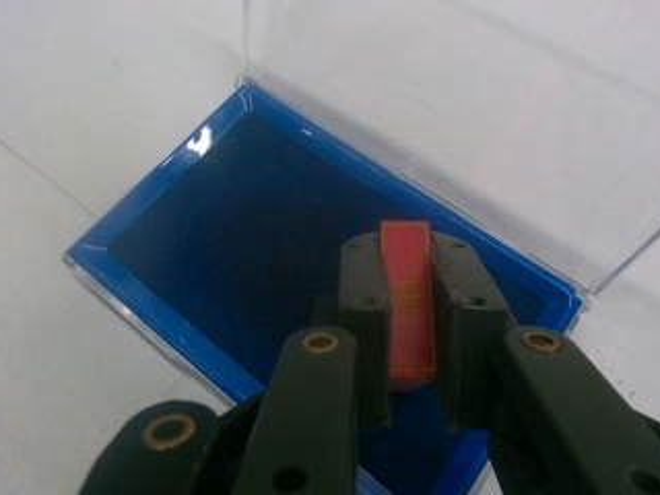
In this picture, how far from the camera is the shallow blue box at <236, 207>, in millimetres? Roughly 146 mm from the viewpoint.
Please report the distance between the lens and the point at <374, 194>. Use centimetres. 14.4 cm or so.
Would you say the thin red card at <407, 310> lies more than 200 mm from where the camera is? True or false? False.
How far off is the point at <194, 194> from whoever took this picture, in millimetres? It's about 149 mm away.
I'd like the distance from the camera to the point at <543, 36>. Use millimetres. Around 183 mm.
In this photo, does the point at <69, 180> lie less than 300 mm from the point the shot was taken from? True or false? True.
